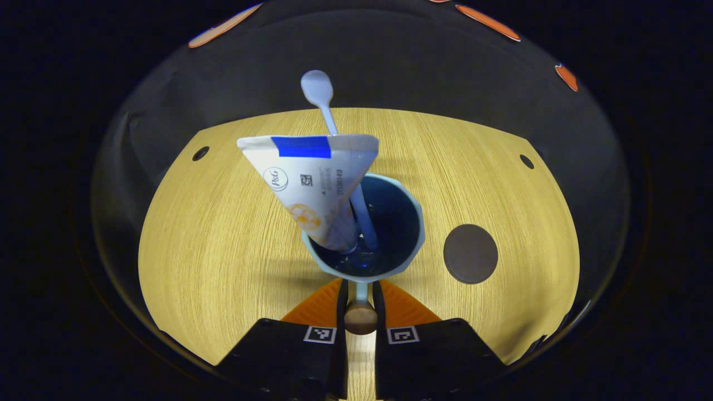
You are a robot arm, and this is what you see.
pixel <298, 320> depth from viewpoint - 8 cm
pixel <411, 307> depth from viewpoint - 9 cm
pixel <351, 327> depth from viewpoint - 9 cm
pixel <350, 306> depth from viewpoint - 10 cm
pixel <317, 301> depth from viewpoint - 10 cm
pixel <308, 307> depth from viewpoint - 9 cm
